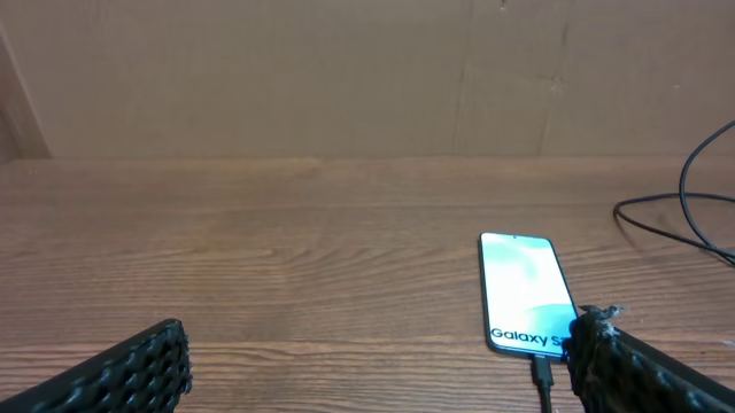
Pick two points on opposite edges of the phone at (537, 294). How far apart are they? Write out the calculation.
True span: about 7.9 cm
Endpoints: (484, 298), (568, 292)
Span in pixels = sqrt((568 - 484)^2 + (298 - 292)^2) = 84 px
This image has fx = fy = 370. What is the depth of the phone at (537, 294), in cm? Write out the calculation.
Distance from the camera = focal length * true span / span in pixels = 370 * 7.9 / 84 = 34.8 cm
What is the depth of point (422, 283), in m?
0.357
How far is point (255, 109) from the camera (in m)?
0.585
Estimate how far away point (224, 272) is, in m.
0.370
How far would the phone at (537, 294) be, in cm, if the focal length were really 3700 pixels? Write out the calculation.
Distance from the camera = focal length * true span / span in pixels = 3700 * 7.9 / 84 = 348.0 cm
